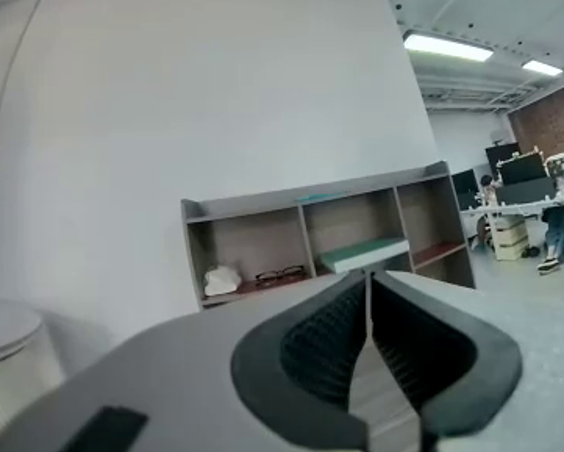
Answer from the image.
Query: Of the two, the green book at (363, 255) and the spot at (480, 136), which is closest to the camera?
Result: Looks like the green book at (363, 255).
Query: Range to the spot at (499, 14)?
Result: The depth is 103.6 centimeters.
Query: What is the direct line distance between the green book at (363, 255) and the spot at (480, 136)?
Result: It's about 449.1 centimeters.
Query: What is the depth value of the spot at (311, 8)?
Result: 77.0 centimeters, roughly.
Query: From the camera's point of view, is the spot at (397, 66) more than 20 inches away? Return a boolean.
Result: True
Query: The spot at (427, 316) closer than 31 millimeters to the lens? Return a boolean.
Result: False
